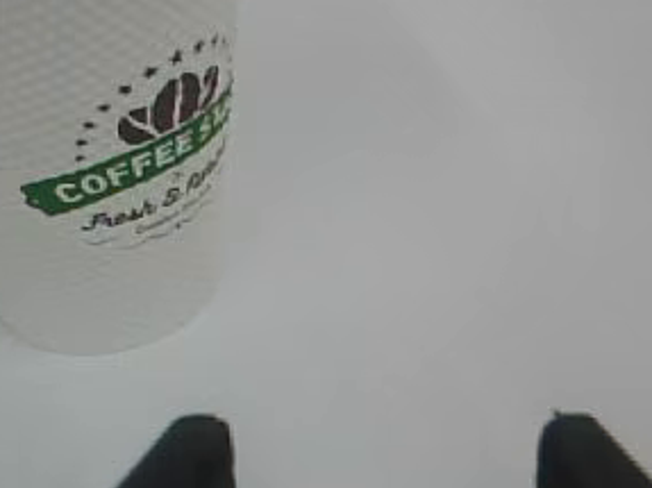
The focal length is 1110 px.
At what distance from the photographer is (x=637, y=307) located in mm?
277

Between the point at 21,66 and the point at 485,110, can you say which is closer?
the point at 21,66

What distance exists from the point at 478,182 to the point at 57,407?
0.422 ft

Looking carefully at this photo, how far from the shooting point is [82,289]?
25.0 cm

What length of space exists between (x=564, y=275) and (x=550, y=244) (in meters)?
0.01

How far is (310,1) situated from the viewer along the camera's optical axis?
0.39 meters

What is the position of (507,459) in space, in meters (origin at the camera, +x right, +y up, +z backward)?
(0.040, -0.048, -0.247)

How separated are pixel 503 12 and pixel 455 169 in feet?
0.28

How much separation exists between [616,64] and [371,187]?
9.8 cm

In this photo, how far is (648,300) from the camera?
10.98 inches

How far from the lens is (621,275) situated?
11.20 inches

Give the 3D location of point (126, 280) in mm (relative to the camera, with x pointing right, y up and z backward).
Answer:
(-44, -8, -251)

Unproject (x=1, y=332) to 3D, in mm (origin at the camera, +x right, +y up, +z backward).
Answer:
(-79, -21, -276)

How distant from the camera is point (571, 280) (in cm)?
28.4

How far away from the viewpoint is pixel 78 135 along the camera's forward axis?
212 mm

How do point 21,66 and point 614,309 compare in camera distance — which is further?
point 614,309

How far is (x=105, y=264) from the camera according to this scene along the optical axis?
0.24 m

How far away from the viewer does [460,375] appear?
263 millimetres

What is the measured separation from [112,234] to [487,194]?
115mm

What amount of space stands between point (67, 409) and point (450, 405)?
0.09 metres

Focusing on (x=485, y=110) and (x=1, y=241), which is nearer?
(x=1, y=241)
